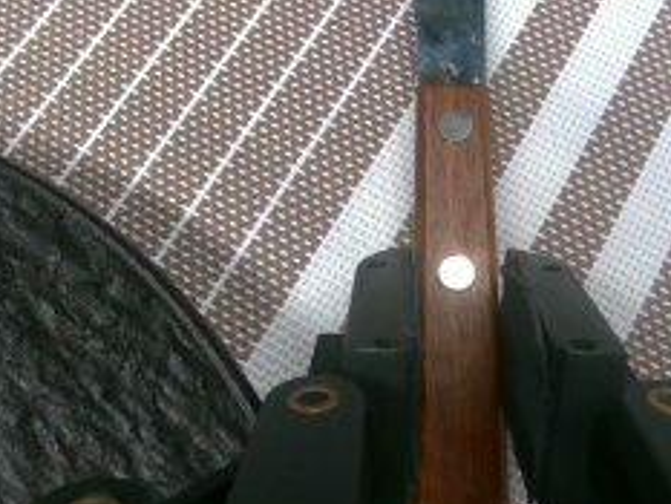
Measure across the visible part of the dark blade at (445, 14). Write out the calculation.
Physical size ≈ 1.2 cm
Edges: (416, 14), (482, 14)
Apparent size = 482 − 416 = 66 px
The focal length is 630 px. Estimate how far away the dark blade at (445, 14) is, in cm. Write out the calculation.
Depth = focal length × physical size ÷ apparent size = 630 × 1.2 ÷ 66 = 11.5 cm
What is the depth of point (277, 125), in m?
0.122
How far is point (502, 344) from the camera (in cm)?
9.1
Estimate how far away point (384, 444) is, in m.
0.077
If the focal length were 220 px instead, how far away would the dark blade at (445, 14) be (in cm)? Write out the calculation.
Depth = focal length × physical size ÷ apparent size = 220 × 1.2 ÷ 66 = 4.0 cm
